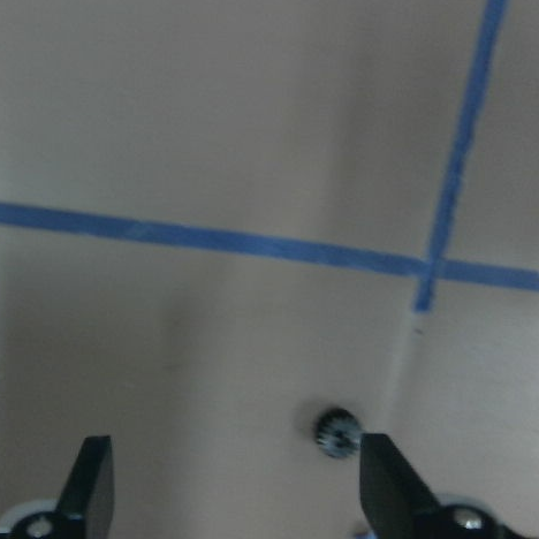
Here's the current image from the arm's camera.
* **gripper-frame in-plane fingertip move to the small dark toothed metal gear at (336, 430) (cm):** 5.7 right; 3.4 down
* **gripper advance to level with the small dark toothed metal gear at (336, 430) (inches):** 3.8
